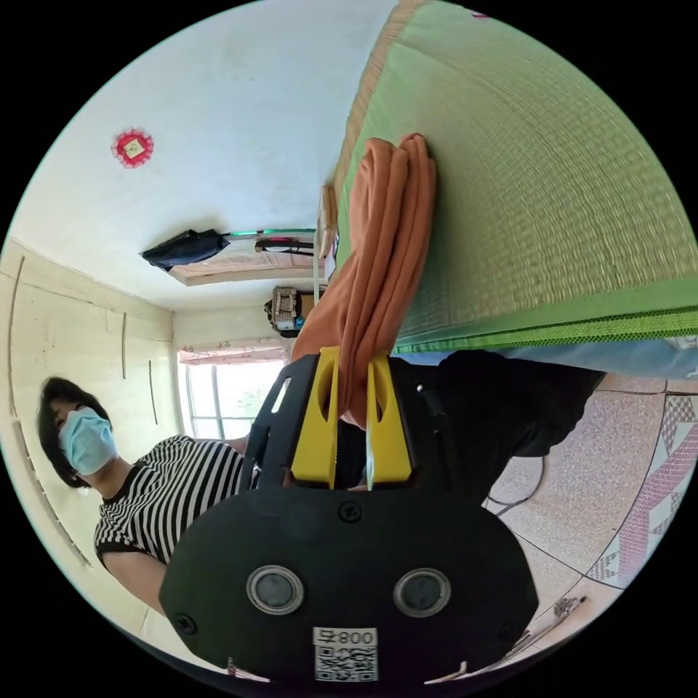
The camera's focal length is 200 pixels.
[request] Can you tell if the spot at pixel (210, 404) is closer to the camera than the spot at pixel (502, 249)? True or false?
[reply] false
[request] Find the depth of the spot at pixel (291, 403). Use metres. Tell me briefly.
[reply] 0.08 m.
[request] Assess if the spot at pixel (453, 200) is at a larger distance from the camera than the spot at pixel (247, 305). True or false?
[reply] false
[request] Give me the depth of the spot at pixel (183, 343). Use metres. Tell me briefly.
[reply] About 2.55 m.
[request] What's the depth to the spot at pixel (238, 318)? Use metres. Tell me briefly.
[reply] Close to 2.87 m.
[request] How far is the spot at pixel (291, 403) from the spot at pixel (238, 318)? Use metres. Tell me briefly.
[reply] About 3.35 m.
